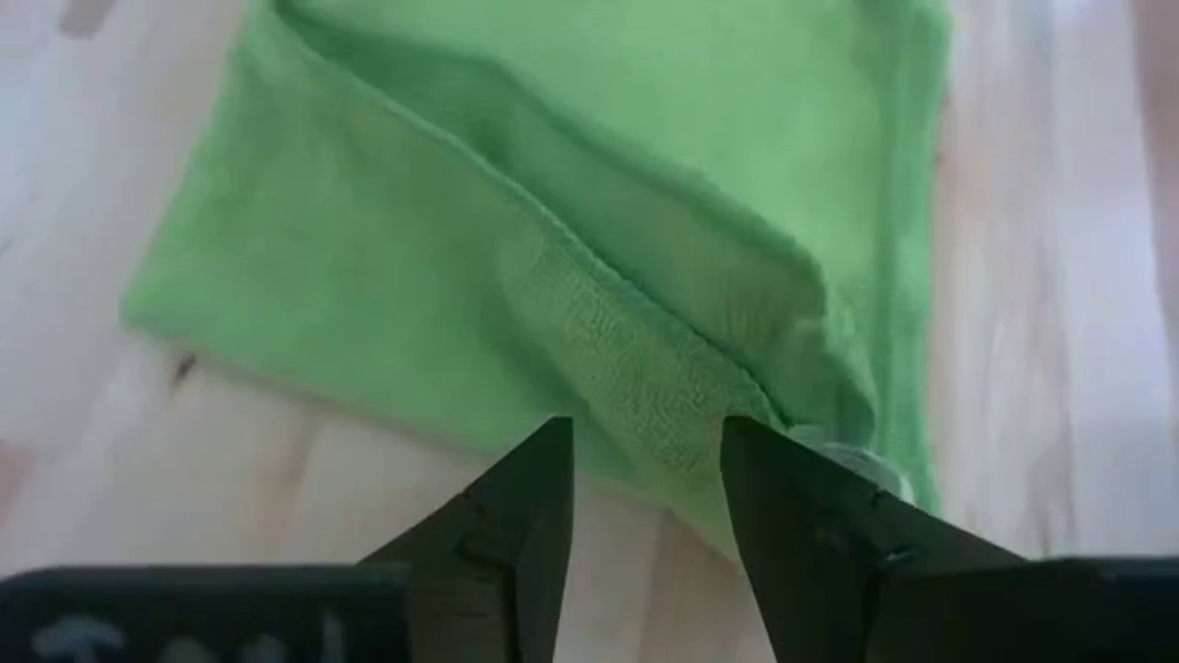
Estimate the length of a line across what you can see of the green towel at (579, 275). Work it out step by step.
True span ~ 22.0 cm
Opposite edges: (139, 275), (925, 275)
Apparent span = 925 - 139 = 786 px
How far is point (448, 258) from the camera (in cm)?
15.4
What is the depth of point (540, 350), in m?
0.151
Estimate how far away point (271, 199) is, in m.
0.150
